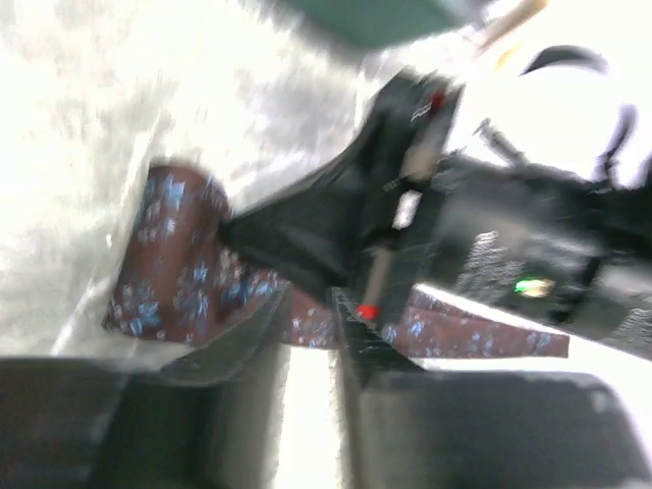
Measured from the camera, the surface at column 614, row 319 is 5.4 inches away.
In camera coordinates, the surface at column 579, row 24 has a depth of 19.6 inches.
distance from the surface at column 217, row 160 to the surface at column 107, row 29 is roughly 2.9 inches
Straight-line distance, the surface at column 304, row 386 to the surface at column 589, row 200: 7.8 inches.
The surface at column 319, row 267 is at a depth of 7.5 inches.
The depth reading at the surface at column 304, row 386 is 10.4 inches.
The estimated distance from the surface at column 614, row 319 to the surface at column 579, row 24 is 20.6 inches.
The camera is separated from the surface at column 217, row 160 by 8.4 inches.
